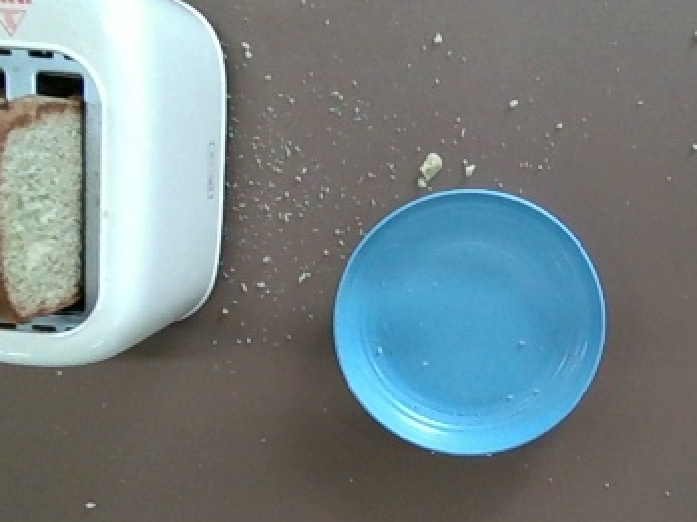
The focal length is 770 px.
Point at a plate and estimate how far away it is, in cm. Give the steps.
Location: (472, 307)
Edge pixels: (335, 321), (604, 321)
Span in the image = 604 - 335 = 269 px
Actual span ≈ 19.6 cm
Distance from the camera = focal length * actual span / span in the image = 770 * 19.6 / 269 = 56.1 cm
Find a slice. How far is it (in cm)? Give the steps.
Location: (20, 182)
Edge pixels: (18, 100), (18, 321)
Span in the image = 321 - 100 = 221 px
Actual span ≈ 10.4 cm
Distance from the camera = focal length * actual span / span in the image = 770 * 10.4 / 221 = 36.2 cm
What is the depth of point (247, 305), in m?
0.582
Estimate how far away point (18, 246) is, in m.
0.361
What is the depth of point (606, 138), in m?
0.560
